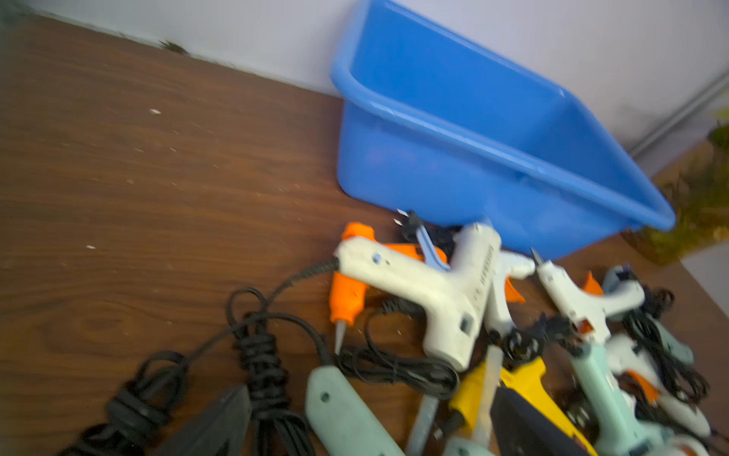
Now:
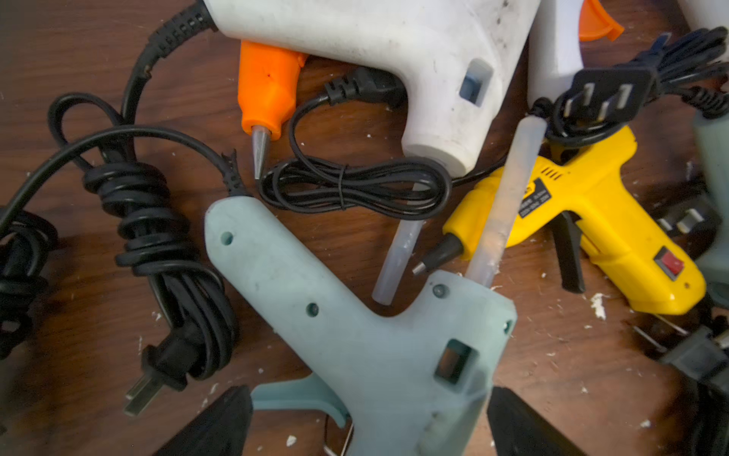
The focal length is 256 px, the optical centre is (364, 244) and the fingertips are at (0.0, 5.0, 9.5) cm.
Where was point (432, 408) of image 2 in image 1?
out of view
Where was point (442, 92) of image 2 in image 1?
[451, 325]
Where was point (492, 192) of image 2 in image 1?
[478, 385]
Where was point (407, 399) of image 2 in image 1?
out of view
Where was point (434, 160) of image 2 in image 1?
[448, 362]
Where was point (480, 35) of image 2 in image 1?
[467, 302]
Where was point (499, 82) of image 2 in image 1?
[477, 324]
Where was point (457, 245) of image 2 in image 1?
[461, 418]
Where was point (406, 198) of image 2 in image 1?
[435, 384]
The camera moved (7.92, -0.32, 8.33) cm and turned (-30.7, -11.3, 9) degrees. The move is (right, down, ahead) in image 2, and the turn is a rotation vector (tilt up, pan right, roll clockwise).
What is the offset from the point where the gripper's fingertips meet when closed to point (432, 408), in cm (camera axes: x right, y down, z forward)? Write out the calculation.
Same point in image 1: out of view, so can't triangulate
Depth by eye ~ 9.2 cm
Right of the camera ~ 2.4 cm
Down from the camera ~ 5.5 cm
From the fingertips = (right, down, depth) - fingertips = (2.4, 5.5, 9.2) - (0.0, 5.0, 9.5) = (2.4, 0.5, -0.3) cm
Between the fingers? maybe
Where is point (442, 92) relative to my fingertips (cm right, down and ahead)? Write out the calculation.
Same point in image 1: (451, 325)
Lens distortion: small, but non-square pixels can throw off triangulation
Depth by eye ~ 11.1 cm
Right of the camera ~ 3.4 cm
Down from the camera ~ -6.2 cm
From the fingertips = (right, down, depth) - fingertips = (3.4, -6.2, 11.1) - (0.0, 5.0, 9.5) = (3.4, -11.2, 1.6) cm
Between the fingers? no
